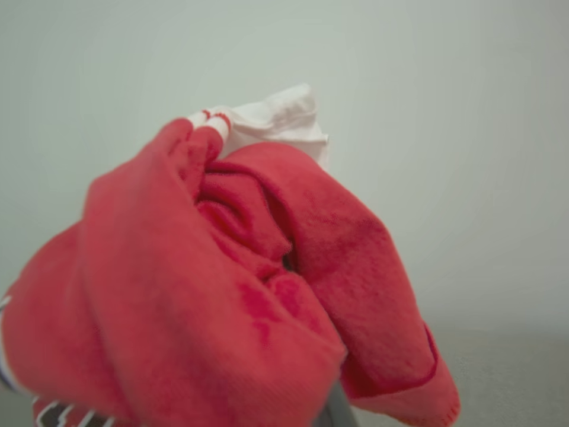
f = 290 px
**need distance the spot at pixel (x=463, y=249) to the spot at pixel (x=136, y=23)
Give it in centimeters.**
85.5

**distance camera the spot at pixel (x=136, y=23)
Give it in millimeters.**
564

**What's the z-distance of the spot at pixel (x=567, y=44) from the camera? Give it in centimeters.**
59.9

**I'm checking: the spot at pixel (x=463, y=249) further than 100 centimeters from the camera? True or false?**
False

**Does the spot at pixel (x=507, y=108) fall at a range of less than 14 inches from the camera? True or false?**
False

